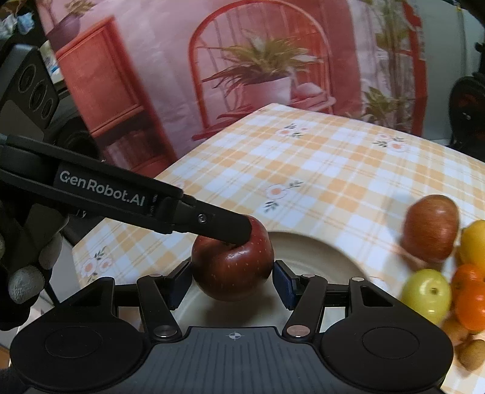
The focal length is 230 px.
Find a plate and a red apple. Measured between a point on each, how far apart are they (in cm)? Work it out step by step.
Plate: at (305, 255), depth ≈ 19.4 cm
Red apple: at (228, 272), depth ≈ 12.4 cm
Gap across the image ≈ 6.8 cm
Depth gap = 19.4 − 12.4 = 7.0 cm
Total distance = √(gap across the image² + depth gap²) = √(6.8² + 7.0²) = 9.8 cm
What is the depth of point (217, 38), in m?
0.453
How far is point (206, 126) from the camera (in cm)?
61.9
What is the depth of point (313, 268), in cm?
18.7
